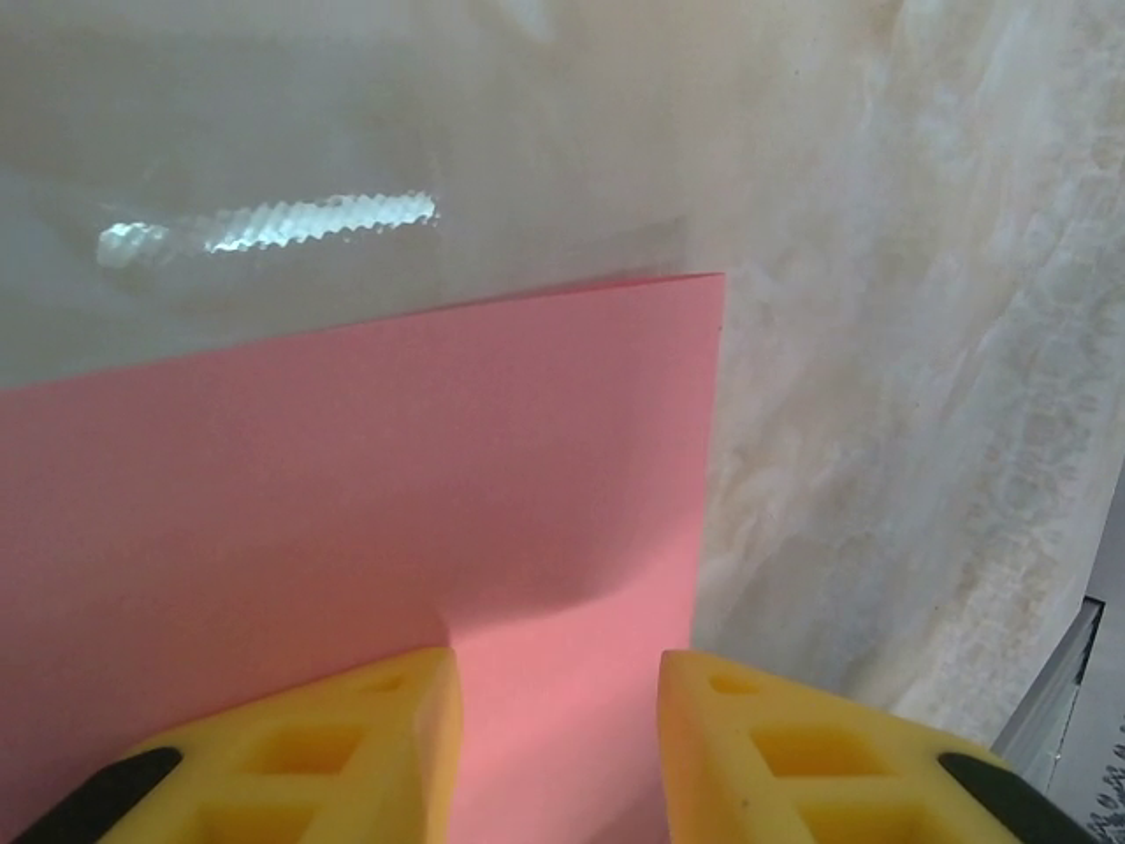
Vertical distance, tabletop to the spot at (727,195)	0.0 centimeters
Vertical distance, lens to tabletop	6.6 centimeters
